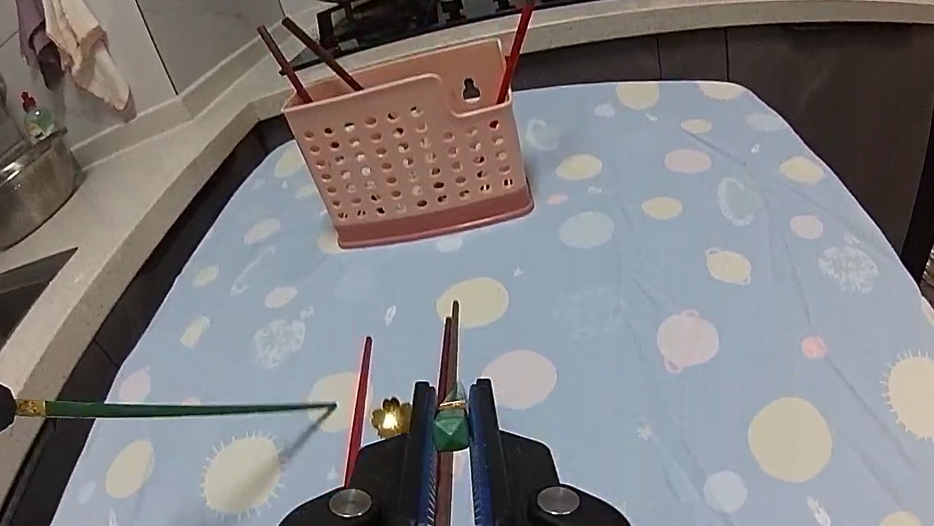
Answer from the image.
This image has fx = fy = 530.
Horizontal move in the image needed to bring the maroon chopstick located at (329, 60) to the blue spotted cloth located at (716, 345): right.
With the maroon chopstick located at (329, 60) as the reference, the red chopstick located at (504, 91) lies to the right in the picture.
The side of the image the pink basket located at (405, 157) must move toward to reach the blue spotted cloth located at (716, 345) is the right.
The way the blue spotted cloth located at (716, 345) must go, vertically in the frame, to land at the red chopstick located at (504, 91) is up.
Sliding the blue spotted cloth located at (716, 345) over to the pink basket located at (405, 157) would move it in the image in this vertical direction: up.
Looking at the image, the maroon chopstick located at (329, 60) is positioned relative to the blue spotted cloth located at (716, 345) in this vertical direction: up.
